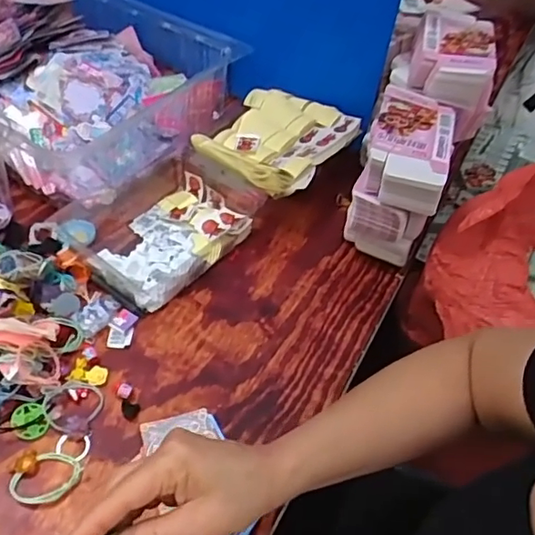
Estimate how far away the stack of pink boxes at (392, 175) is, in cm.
65.5
